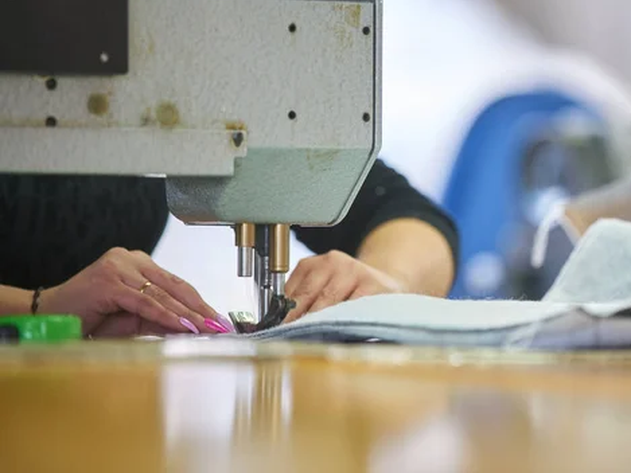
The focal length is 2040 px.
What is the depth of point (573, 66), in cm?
357.8
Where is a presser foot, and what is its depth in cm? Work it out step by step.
Location: (268, 319)
Endpoints: (236, 327), (296, 304)
Apparent size = √((296 − 236)² + (327 − 304)²) = 64 px
True size ≈ 4.4 cm
Depth = focal length × true size ÷ apparent size = 2040 × 4.4 ÷ 64 = 140.2 cm
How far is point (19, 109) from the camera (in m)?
1.317
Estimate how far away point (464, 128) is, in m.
3.399
